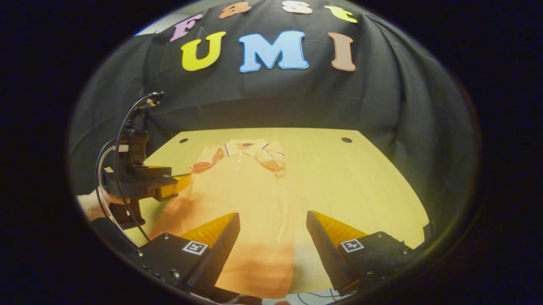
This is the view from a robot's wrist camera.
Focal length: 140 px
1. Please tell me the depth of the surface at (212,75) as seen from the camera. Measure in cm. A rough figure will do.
57
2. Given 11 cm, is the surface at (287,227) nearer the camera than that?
No
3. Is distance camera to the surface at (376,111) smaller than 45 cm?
No
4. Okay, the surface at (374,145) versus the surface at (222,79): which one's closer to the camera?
surface at (222,79)
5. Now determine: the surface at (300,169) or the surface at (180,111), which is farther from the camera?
surface at (180,111)
